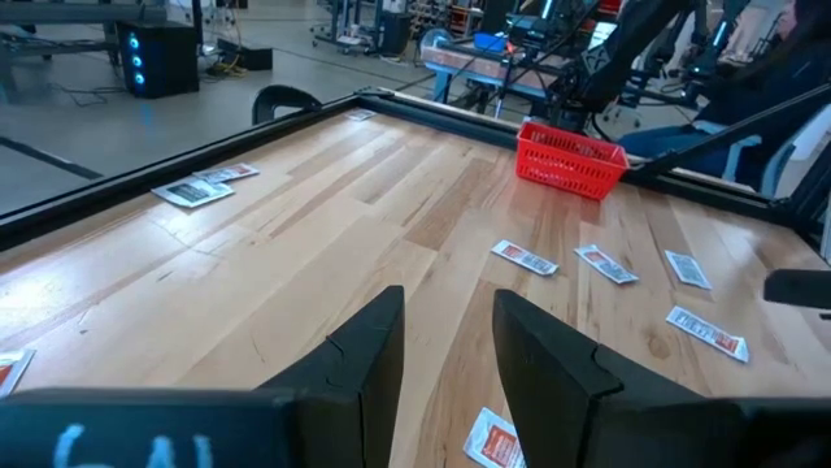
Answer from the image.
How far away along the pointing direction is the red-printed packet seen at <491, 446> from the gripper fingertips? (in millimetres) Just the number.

88

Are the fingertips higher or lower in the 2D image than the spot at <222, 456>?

higher

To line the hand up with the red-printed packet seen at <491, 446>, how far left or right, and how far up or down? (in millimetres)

right by 31, down by 138

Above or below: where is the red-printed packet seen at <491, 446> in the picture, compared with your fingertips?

below

